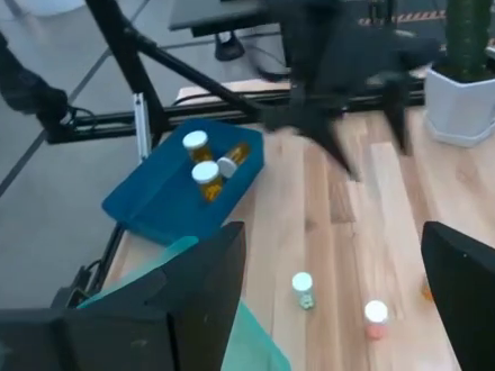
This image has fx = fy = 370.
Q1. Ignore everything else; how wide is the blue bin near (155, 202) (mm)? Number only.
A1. 268

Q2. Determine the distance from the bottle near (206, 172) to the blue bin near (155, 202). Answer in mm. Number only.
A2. 139

